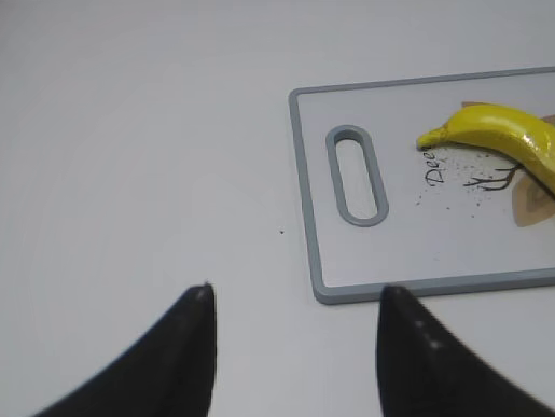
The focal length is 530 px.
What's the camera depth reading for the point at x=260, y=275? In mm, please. Roughly 392 millimetres.
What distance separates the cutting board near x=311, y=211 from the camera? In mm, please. Roughly 420 millimetres.
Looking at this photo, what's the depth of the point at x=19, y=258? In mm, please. Roughly 418 millimetres.
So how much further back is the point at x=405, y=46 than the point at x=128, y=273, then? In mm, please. Roughly 145 millimetres.
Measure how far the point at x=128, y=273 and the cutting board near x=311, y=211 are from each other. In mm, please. Roughly 147 millimetres.
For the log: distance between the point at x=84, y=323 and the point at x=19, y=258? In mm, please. Roughly 86 millimetres.
